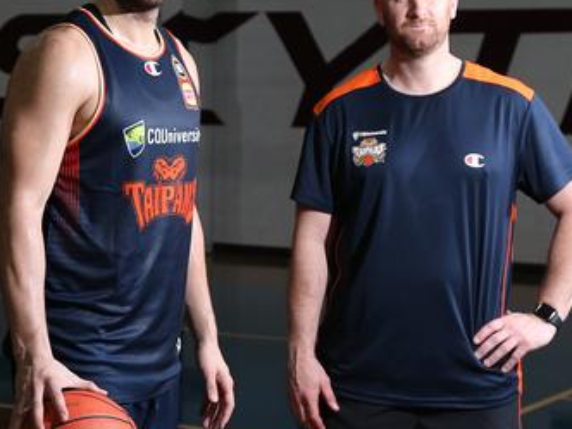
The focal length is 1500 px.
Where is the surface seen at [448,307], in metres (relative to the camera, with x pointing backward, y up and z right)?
(-3.08, -0.19, 0.33)

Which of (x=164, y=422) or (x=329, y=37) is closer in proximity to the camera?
(x=164, y=422)

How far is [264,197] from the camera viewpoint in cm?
1267

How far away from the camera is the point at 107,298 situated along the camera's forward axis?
9.73 feet

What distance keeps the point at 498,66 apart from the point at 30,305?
30.5 feet

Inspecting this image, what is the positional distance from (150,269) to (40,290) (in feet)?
1.02

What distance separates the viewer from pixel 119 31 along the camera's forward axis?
2947 mm

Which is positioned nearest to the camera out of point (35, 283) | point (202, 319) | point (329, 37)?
point (35, 283)

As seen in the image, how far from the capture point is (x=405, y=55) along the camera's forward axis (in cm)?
309

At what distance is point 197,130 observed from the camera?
3120mm

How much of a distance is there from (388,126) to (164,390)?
719 mm

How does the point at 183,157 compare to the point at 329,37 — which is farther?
the point at 329,37

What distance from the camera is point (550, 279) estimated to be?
10.3 feet

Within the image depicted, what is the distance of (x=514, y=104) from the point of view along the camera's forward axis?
3112 mm

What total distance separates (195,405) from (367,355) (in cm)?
360

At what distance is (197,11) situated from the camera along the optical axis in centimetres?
1254

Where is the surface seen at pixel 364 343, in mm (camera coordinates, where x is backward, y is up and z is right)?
(-3121, -268, 162)

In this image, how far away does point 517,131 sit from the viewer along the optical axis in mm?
3110

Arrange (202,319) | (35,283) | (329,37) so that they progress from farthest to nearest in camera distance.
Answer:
(329,37), (202,319), (35,283)

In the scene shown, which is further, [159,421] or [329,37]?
[329,37]

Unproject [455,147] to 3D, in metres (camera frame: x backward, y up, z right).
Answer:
(-3.06, 0.14, 0.35)

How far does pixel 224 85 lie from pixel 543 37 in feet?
9.27

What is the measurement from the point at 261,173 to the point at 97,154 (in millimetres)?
9847
